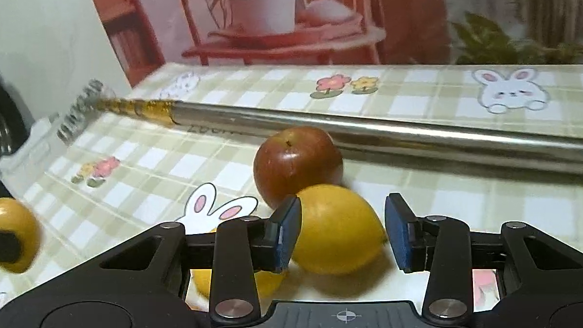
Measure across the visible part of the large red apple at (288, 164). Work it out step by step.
True size ≈ 6.2 cm
Opposite edges: (254, 178), (336, 147)
Size in the image = sqrt((336 - 254)^2 + (178 - 147)^2) = 88 px
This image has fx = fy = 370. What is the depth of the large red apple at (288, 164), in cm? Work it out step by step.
Distance = focal length * true size / size in the image = 370 * 6.2 / 88 = 26.1 cm
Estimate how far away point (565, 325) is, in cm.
4.5
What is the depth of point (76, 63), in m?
1.154
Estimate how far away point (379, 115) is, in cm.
35.3
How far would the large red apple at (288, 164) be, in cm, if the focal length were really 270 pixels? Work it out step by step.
Distance = focal length * true size / size in the image = 270 * 6.2 / 88 = 19.0 cm
